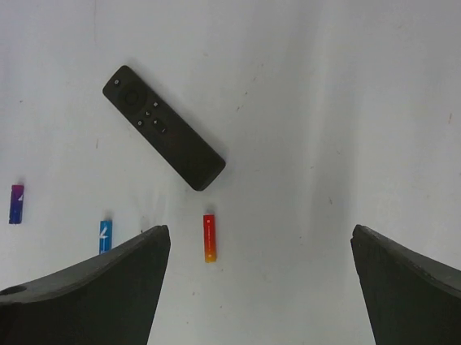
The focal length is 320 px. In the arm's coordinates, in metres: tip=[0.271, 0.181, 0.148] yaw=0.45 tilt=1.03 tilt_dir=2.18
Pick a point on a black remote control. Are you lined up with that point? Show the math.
Black remote control: at (164, 127)
Going straight down, the gripper lands at: (300, 233)
Gap right in the image ≈ -0.124 m
Gap up in the image ≈ 0.100 m
Image right, in the arm's axes = (cos(yaw), sin(yaw)) = (cos(0.45), sin(0.45)) = (0.900, 0.435)
Image up, in the arm's axes = (-sin(yaw), cos(yaw)) = (-0.435, 0.900)
Move = gap right · image right + gap up · image up = -0.124 · (0.900, 0.435) + 0.100 · (-0.435, 0.900) = (-0.155, 0.036) m
New position = tip + move = (0.271, 0.181) + (-0.155, 0.036) = (0.116, 0.217) m
Length of the move = √((-0.155)² + 0.036²) = 0.159 m
Lined up (within 0.02 m)? 0.159 ≥ 0.02, so no
